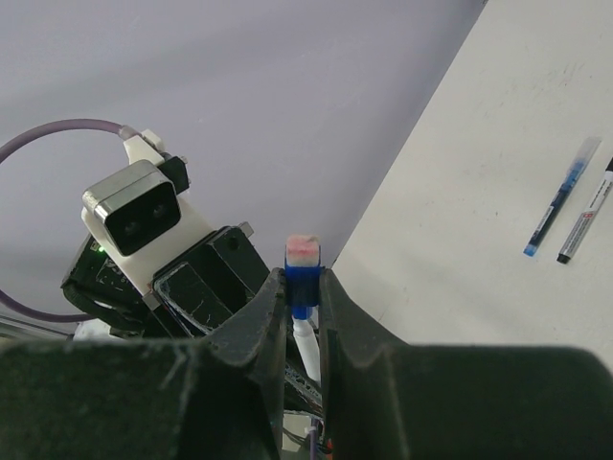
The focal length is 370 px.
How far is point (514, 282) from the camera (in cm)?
40.5
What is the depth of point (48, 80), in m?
0.593
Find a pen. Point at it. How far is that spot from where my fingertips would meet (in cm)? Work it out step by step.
Where the fingertips would meet: pixel (304, 276), depth ≈ 14.9 cm
Pen: pixel (590, 144), depth ≈ 39.6 cm
Ahead = object depth - fingertip depth = 39.6 - 14.9 = 24.7 cm
Right of the fingertips ≈ 30.4 cm
Down from the fingertips ≈ -11.2 cm
Straight-line distance = sqrt(ahead^2 + right^2 + down^2) = sqrt(24.7^2 + 30.4^2 + (-11.2)^2) = 40.7 cm
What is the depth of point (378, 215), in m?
0.691
